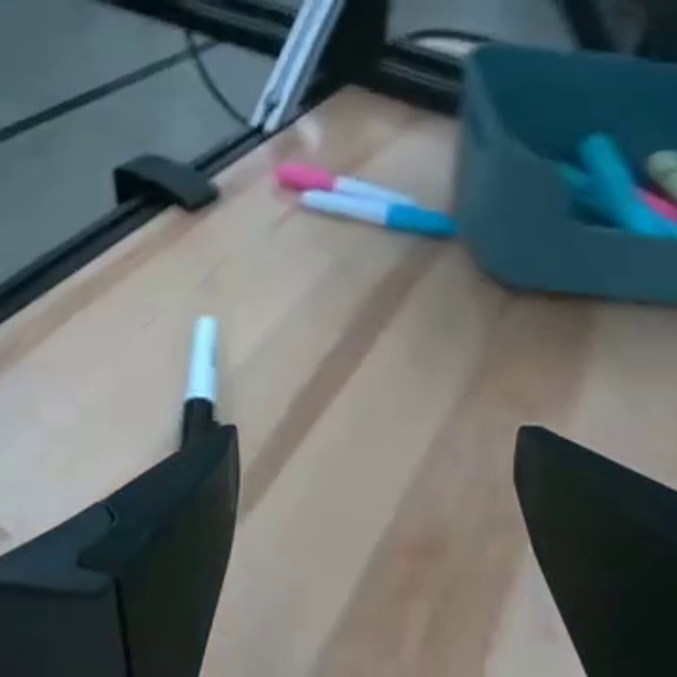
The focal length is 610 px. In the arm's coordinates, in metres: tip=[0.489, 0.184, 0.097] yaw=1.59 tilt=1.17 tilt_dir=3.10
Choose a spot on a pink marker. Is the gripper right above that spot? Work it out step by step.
Pink marker: pixel (303, 177)
Where the gripper would land: (303, 654)
Gap right in the picture ≈ -0.008 m
Gap up in the picture ≈ 0.257 m
Picture right, in the arm's axes = (cos(yaw), sin(yaw)) = (cos(1.59), sin(1.59)) = (-0.019, 1.000)
Picture up, in the arm's axes = (-sin(yaw), cos(yaw)) = (-1.000, -0.019)
Move = gap right · picture right + gap up · picture up = -0.008 · (-0.019, 1.000) + 0.257 · (-1.000, -0.019) = (-0.257, -0.013) m
New position = tip + move = (0.489, 0.184) + (-0.257, -0.013) = (0.232, 0.171) m
Length of the move = √((-0.257)² + (-0.013)²) = 0.257 m
Lined up (within 0.02 m)? 0.257 ≥ 0.02, so no
